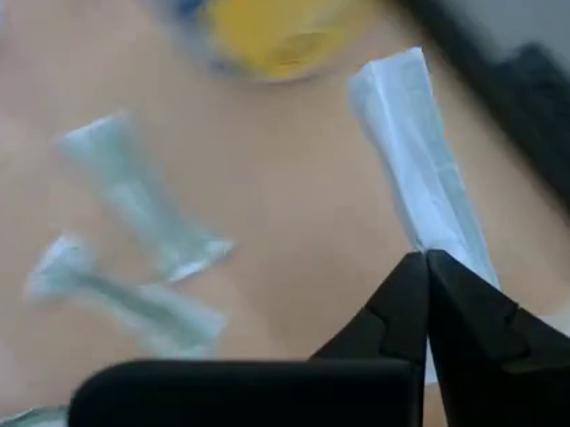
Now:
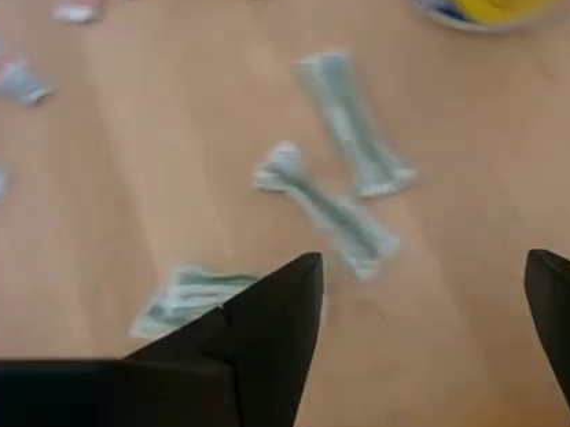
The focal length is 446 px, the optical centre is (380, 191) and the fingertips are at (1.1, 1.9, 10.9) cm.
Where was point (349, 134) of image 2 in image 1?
[141, 211]
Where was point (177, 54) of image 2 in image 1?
out of view
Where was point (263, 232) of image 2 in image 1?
[55, 351]
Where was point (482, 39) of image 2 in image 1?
[275, 88]
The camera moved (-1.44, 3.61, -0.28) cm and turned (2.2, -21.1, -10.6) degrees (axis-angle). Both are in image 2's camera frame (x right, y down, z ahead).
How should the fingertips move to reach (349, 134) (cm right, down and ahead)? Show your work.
In image 1: (141, 211)
Lens distortion: small
Corrected for the turn = (141, 211) rotated by (-2.2, 21.1, 10.6) degrees = (323, 200)
Shift in y = 200 - 134 = 66 px
Pixels from centre = 200 - 191 = 9 px
Depth = (focal length * move down - pixels from centre * move ahead) / shift = (446 * 3.61 - 9 * (-0.28)) / 66 = (1610.06 - (-2.52)) / 66 = 1612.58 / 66 = 24.4 cm
Right of the camera = (x - centre x) * depth / focal length = (349 - 380) * 24.4 / 446 = -1.7 cm
Down from the camera = (y - centre y) * depth / focal length = (134 - 191) * 24.4 / 446 = -3.1 cm
From the fingertips = (right, down, depth) - fingertips = (-1.7, -3.1, 24.4) - (1.1, 1.9, 10.9) = (-2.8, -5.0, 13.5) cm
Would closing now pinch that exact spot? no
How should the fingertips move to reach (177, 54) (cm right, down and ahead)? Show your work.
In image 1: out of view, so can't triangulate
Depth by eye ~ 27.4 cm
Right of the camera ~ -12.6 cm
Down from the camera ~ -8.5 cm
From the fingertips = (right, down, depth) - fingertips = (-12.6, -8.5, 27.4) - (1.1, 1.9, 10.9) = (-13.7, -10.4, 16.5) cm
Would closing now pinch that exact spot? no
